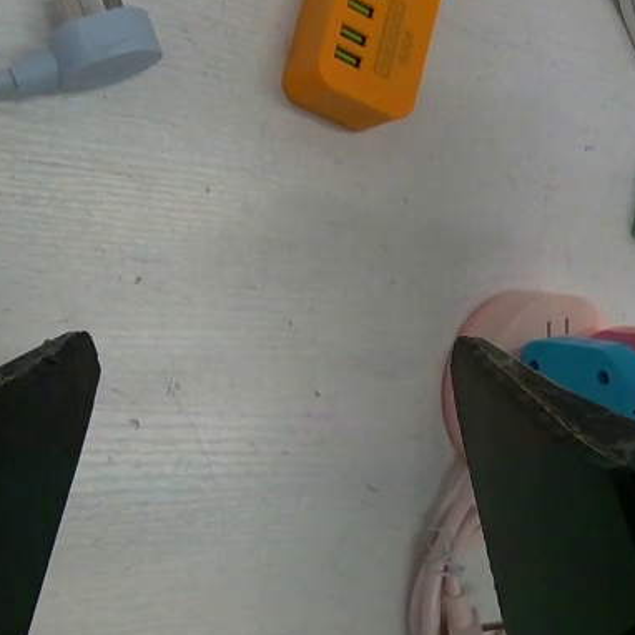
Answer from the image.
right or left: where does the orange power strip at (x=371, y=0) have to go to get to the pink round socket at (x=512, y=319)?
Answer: Right.
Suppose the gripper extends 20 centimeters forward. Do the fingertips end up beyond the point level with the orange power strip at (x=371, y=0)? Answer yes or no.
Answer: Yes.
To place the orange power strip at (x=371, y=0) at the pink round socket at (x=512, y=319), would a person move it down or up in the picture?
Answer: Down.
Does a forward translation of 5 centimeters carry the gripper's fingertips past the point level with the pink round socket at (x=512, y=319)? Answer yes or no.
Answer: No.
